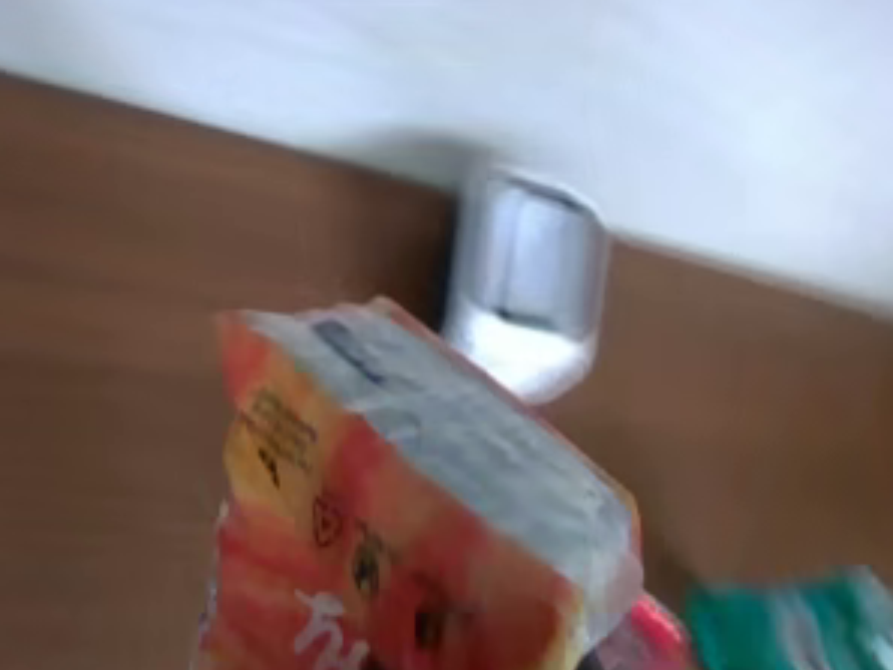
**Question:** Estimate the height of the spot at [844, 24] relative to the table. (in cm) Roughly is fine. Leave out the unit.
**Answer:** 25

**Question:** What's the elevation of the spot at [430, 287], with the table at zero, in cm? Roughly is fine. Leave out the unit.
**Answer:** 0

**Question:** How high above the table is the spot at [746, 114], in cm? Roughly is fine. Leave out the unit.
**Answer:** 17

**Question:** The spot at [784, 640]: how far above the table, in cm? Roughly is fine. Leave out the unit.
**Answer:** 7

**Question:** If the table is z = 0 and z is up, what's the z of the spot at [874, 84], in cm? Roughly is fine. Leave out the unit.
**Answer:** 23

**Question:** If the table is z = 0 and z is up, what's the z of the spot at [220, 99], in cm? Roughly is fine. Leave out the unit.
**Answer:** 2

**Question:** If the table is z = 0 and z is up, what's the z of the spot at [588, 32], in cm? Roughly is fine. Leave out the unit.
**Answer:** 18

